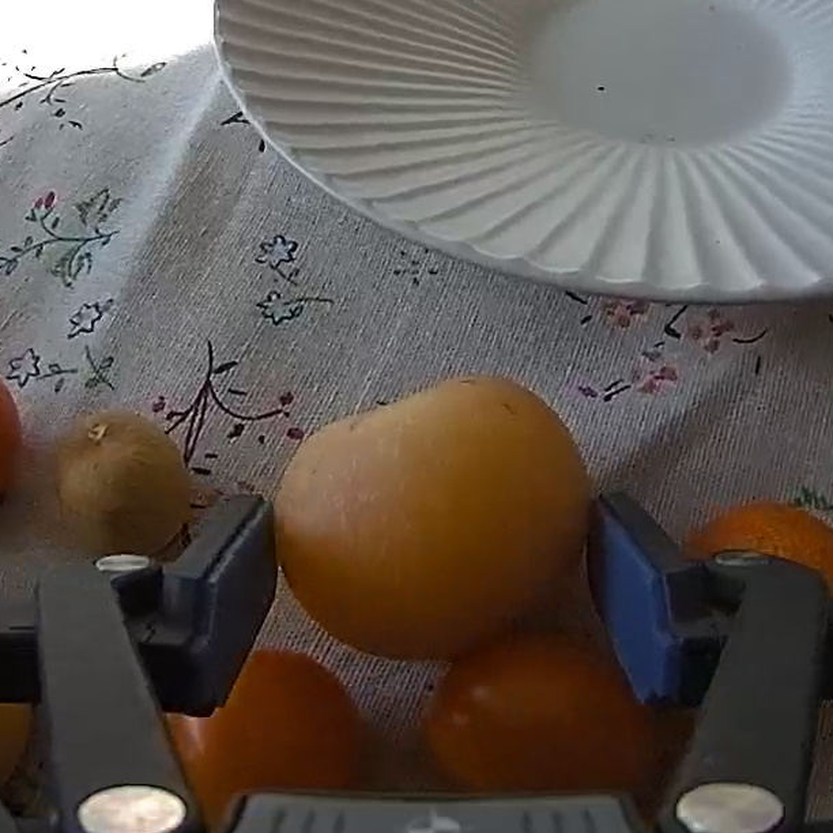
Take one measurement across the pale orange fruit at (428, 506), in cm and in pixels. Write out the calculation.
True span ≈ 3.8 cm
Opposite edges: (390, 404), (483, 649)
Span in pixels = √((483 − 390)² + (649 − 404)²) = 262 px
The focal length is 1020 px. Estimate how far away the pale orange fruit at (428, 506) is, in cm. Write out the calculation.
Depth = focal length × true span / span in pixels = 1020 × 3.8 / 262 = 14.8 cm
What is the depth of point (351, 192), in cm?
17.6
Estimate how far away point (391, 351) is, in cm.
20.6
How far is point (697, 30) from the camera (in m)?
0.26
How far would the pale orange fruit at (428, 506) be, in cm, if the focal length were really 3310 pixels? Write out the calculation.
Depth = focal length × true span / span in pixels = 3310 × 3.8 / 262 = 48.0 cm
